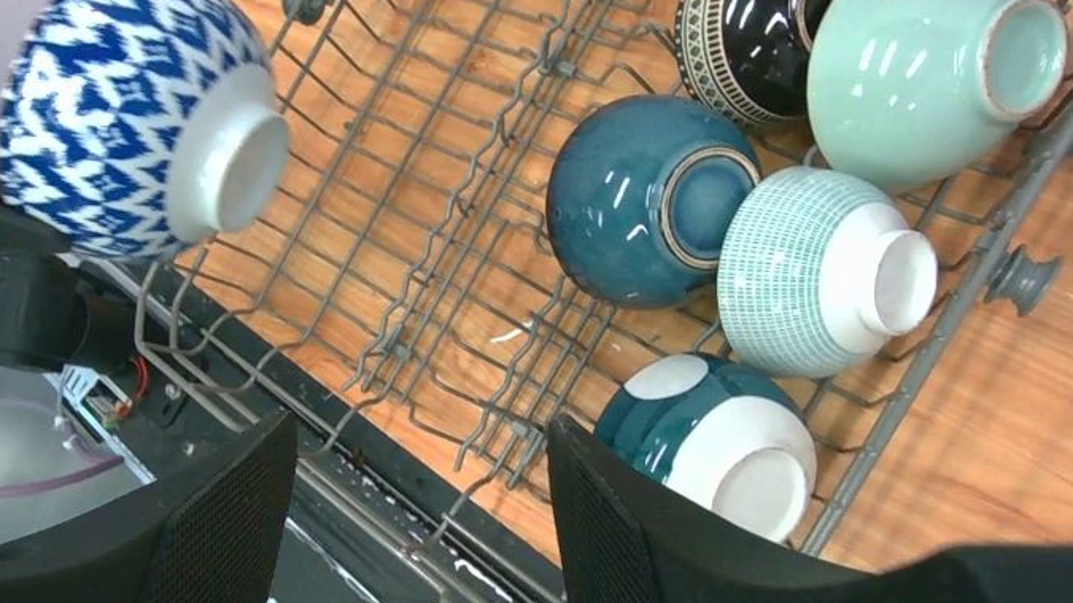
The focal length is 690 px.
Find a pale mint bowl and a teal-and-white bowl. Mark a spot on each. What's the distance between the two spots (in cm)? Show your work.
Pale mint bowl: pixel (937, 58), depth ≈ 30.2 cm
Teal-and-white bowl: pixel (830, 269), depth ≈ 30.8 cm
Offset in the image plane ≈ 10.4 cm
Depth offset = 30.8 - 30.2 = 0.6 cm
Straight-line distance = √(offset in the image plane² + depth offset²) = √(10.4² + 0.6²) = 10.4 cm
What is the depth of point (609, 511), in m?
0.091
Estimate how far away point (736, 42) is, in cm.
35.3
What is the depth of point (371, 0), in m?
0.577
